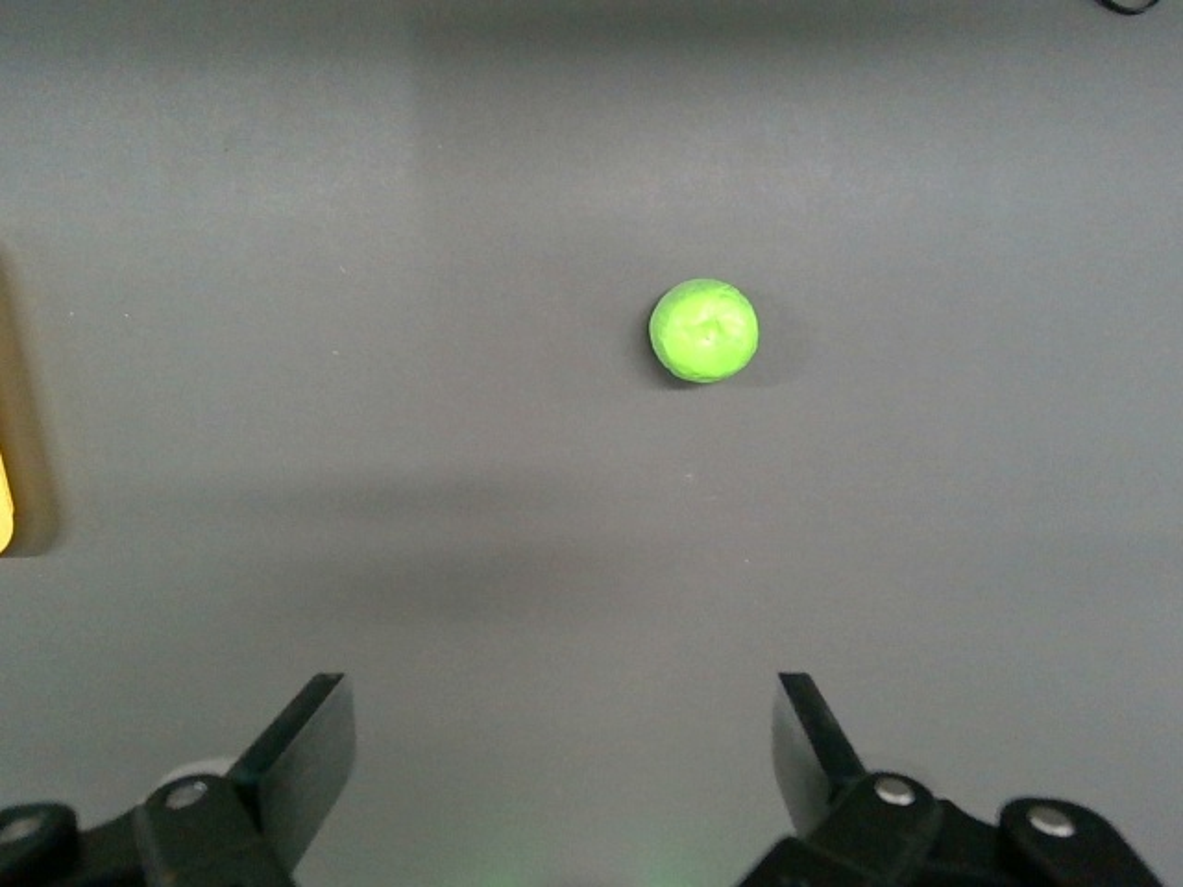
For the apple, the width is 8 cm.
